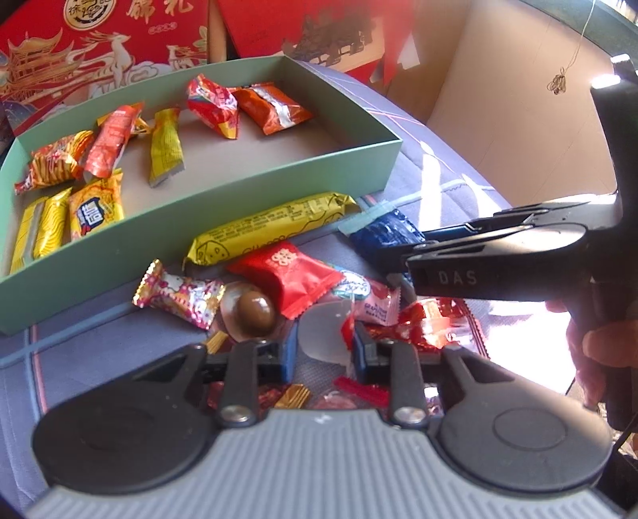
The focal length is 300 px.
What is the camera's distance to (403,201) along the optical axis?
0.272 metres

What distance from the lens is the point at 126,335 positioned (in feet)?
0.536

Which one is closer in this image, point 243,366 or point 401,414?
point 401,414

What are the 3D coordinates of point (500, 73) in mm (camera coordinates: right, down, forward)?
(749, -764, 892)

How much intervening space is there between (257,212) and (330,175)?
0.062 meters

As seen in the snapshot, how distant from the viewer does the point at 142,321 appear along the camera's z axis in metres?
0.172

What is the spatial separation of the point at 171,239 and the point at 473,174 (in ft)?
1.317

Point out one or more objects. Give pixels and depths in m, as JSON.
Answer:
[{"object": "blue packet", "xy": [382, 235], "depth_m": 0.224}, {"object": "long yellow bar", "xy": [275, 227], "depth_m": 0.197}, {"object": "green box", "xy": [255, 191], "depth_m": 0.191}, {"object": "pink floral candy", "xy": [179, 294], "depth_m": 0.175}, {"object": "cardboard panel", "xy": [498, 120], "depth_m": 1.020}, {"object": "red packet", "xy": [291, 275], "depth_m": 0.183}]

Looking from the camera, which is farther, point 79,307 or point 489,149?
point 489,149

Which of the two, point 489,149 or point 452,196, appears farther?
point 489,149

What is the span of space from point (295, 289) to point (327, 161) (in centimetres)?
9.5

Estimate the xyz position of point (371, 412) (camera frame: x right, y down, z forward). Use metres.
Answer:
(0.012, 0.037, 0.062)

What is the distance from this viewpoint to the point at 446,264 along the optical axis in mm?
120

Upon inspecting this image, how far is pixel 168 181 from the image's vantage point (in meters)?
0.243

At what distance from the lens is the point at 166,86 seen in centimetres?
28.4

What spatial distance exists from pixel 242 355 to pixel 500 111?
4.484 feet

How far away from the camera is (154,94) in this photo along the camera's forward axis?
0.281 metres

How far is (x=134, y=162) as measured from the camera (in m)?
0.251
